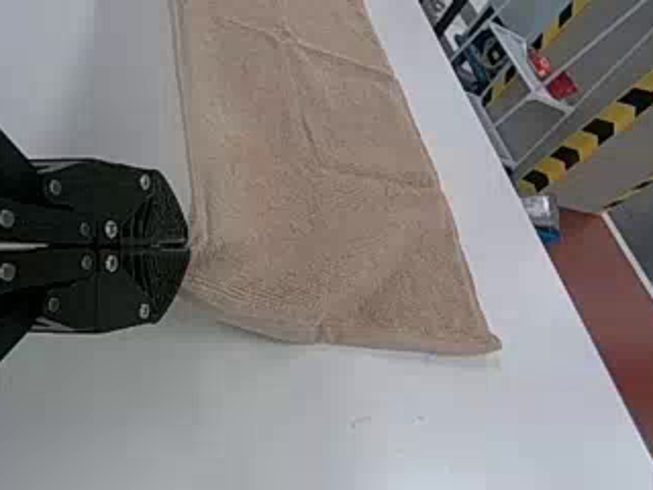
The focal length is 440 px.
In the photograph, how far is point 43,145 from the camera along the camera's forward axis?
29.3 cm

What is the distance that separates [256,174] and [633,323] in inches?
99.85

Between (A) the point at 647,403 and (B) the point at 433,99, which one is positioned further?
(A) the point at 647,403

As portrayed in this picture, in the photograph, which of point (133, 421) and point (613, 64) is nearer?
point (133, 421)

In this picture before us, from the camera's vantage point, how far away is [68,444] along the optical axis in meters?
0.21

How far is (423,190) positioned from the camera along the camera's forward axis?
46.2 cm

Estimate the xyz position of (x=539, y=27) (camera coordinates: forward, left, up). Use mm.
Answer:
(2355, -1159, 1181)

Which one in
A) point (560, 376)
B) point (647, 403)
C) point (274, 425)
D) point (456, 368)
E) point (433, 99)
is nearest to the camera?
point (274, 425)

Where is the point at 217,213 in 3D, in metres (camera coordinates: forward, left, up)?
(0.321, 0.078, 0.023)

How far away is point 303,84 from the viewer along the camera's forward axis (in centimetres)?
46.8

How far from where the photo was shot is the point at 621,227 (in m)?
2.87

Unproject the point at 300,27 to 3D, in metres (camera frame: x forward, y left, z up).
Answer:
(0.533, 0.031, 0.263)

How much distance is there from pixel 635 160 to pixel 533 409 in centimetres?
246.2

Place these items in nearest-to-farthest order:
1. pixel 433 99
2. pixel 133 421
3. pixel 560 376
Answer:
pixel 133 421
pixel 560 376
pixel 433 99

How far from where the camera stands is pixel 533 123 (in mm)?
2306

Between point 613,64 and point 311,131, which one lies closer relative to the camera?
point 311,131

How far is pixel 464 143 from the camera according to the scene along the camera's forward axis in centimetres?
58.5

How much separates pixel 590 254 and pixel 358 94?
240.5 centimetres

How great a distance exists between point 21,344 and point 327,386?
17.5cm

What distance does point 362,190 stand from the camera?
41.5 centimetres

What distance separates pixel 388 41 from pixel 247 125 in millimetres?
359

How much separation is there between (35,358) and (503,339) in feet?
1.18

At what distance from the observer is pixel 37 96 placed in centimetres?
31.2
